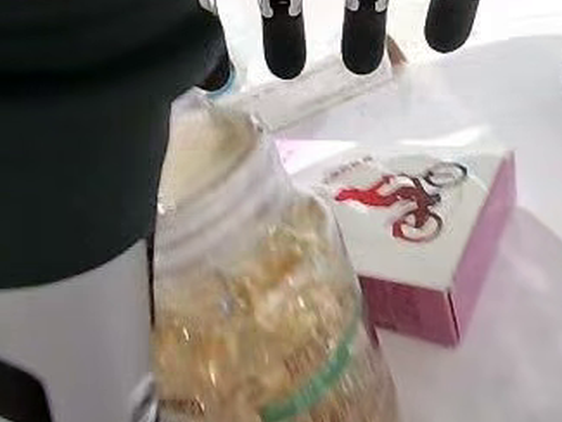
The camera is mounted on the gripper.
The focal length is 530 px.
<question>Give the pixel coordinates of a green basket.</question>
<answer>no green basket in view</answer>
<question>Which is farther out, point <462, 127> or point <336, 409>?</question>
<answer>point <462, 127></answer>
